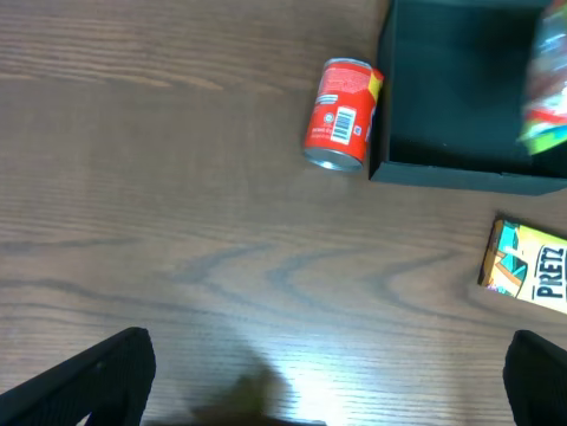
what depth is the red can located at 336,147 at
around 38.2 centimetres

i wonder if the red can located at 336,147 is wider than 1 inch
yep

